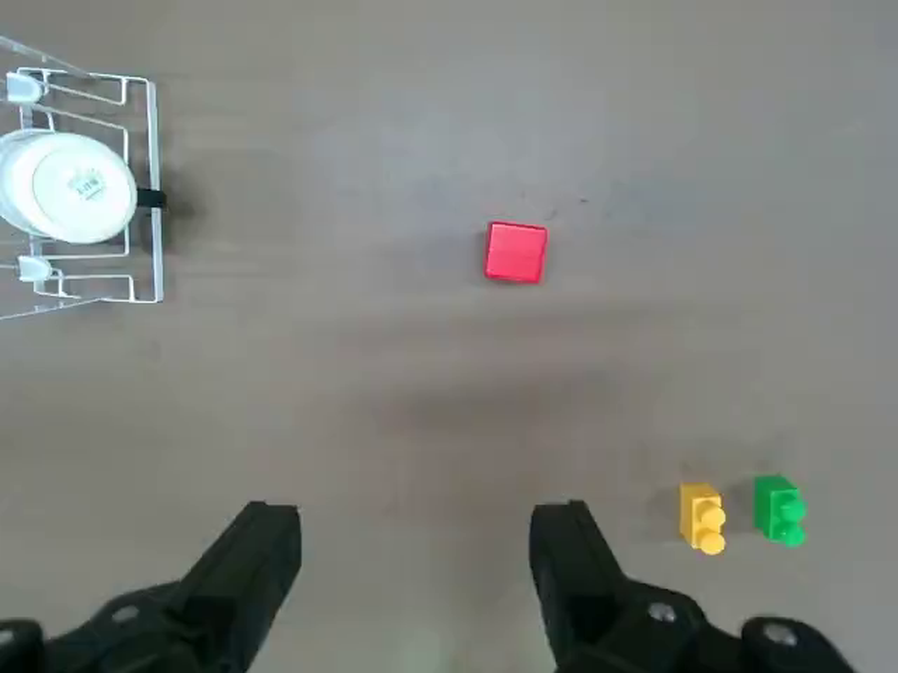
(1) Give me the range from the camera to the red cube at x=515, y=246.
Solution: 49.4cm
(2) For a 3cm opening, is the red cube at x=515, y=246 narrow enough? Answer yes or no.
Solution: no
